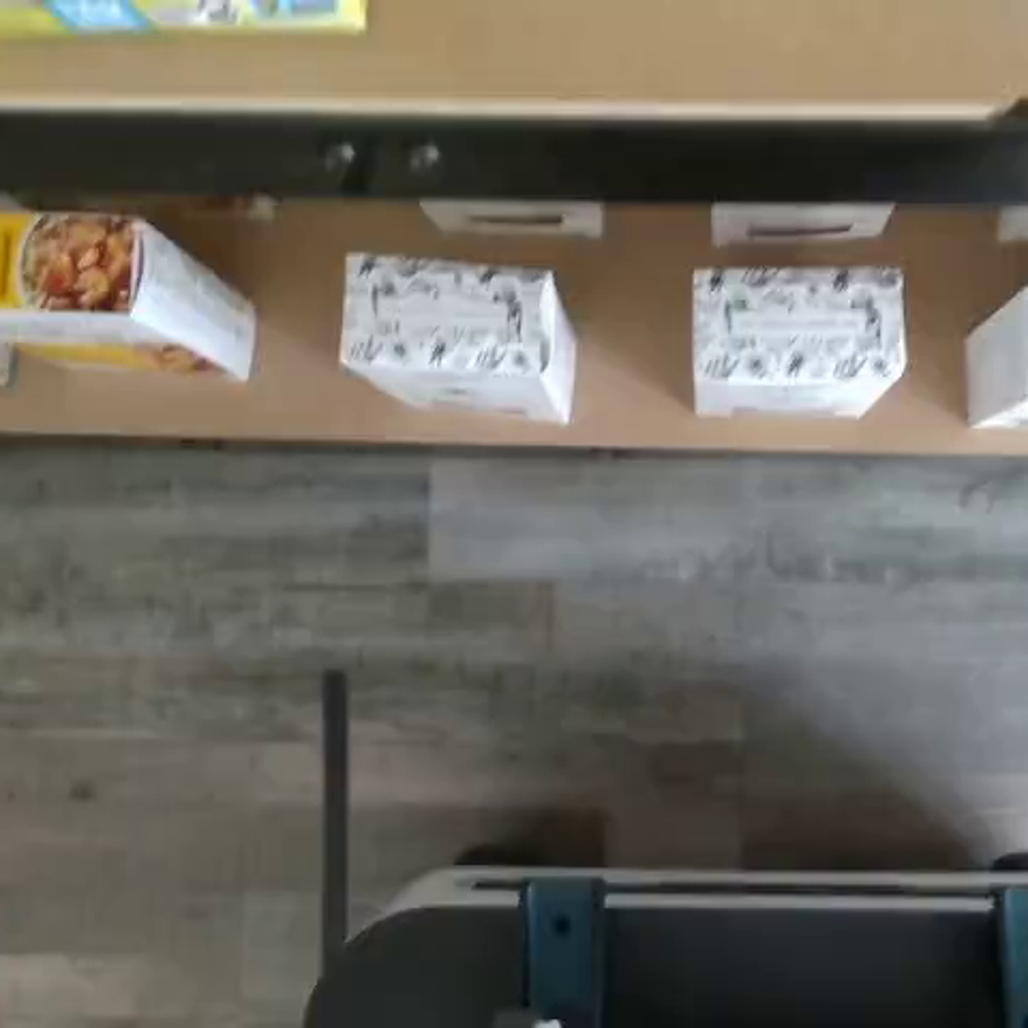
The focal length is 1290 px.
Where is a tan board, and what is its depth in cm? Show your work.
Location: (628, 279)
Opposite edges: (590, 446), (593, 241)
Apparent size = √((593 - 590)² + (446 - 241)²) = 205 px
True size ≈ 15.3 cm
Depth = focal length · true size / apparent size = 1290 · 15.3 / 205 = 96.3 cm
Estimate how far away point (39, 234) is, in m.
0.764
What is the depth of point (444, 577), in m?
1.014
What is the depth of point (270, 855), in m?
1.010
